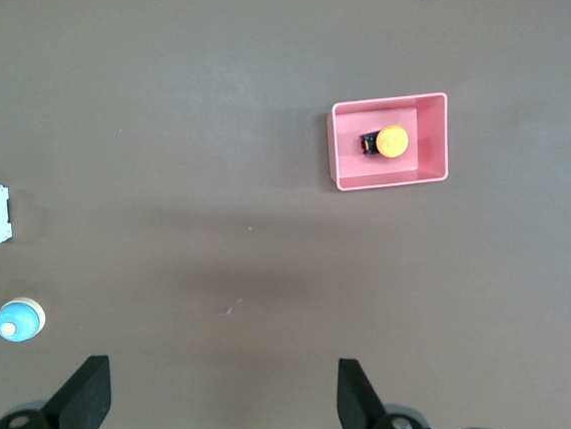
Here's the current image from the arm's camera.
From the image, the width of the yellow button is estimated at 1.5 inches.
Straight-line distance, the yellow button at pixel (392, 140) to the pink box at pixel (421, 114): 4.7 inches.
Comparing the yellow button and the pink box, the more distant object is the pink box.
